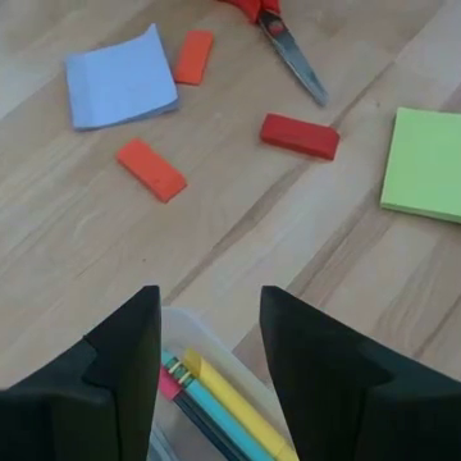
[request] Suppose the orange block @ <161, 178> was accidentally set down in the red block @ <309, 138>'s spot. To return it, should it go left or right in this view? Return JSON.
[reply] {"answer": "left"}
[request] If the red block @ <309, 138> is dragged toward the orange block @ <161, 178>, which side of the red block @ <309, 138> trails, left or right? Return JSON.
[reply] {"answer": "right"}
